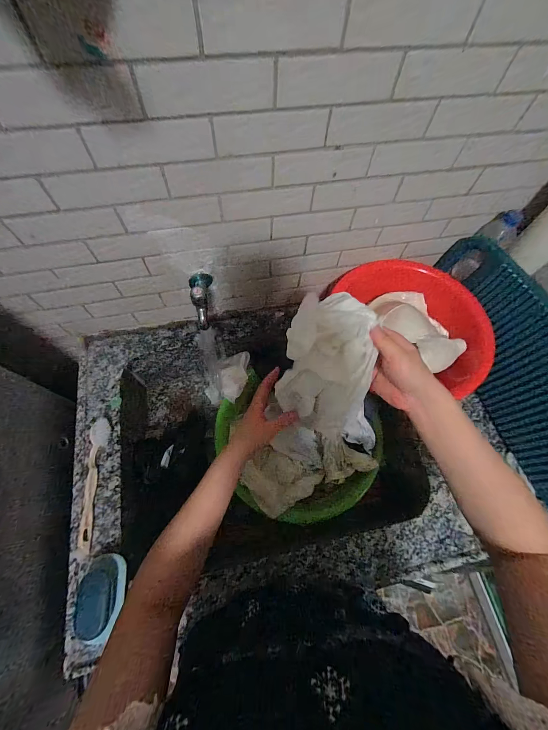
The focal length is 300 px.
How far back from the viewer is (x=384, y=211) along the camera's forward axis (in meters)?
0.534

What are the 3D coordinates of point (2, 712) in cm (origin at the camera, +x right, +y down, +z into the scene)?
(-38.7, 49.7, 42.3)

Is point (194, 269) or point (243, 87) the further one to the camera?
point (194, 269)

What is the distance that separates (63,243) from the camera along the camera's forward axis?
0.465 m

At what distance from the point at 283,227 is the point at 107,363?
48.7 cm

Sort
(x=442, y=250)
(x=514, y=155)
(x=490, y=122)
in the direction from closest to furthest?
(x=490, y=122), (x=514, y=155), (x=442, y=250)

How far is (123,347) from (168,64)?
0.527 metres

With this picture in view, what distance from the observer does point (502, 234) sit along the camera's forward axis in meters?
0.613

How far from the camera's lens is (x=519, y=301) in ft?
1.799

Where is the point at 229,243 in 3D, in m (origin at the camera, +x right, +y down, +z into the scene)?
(-0.080, -0.217, 0.529)

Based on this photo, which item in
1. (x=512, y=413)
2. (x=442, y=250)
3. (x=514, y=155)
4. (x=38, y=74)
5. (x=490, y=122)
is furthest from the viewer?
(x=442, y=250)

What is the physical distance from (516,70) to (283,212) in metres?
0.338

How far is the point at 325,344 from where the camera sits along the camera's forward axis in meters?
0.307

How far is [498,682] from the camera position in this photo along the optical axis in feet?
0.677

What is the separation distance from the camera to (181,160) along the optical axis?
1.272 ft

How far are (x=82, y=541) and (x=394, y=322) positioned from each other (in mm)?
703

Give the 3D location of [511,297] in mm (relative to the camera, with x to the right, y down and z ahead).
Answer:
(448, -128, 559)

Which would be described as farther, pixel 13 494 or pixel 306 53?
pixel 13 494

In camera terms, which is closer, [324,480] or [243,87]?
[243,87]

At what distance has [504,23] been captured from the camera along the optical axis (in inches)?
13.12

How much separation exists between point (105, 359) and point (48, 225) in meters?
0.312

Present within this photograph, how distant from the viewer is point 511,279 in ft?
1.824

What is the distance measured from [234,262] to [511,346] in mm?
564
